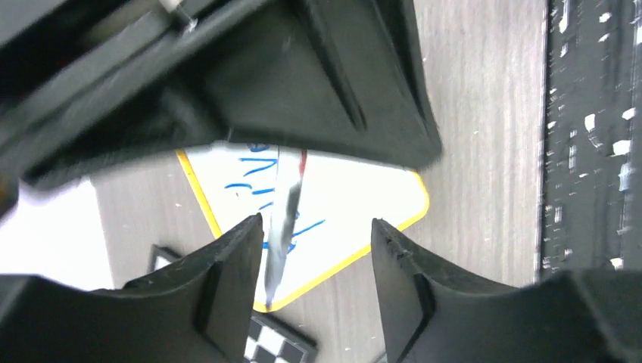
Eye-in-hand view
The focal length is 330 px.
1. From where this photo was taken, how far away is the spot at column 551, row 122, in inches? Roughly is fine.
That's 12in.
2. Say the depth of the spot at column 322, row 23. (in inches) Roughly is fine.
Around 3in.
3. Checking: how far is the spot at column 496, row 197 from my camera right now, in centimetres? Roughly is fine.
About 34cm from the camera.
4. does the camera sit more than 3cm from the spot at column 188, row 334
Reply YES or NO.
YES
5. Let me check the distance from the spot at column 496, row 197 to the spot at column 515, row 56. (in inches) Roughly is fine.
Just about 5in.
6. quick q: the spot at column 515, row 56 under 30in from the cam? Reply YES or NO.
YES
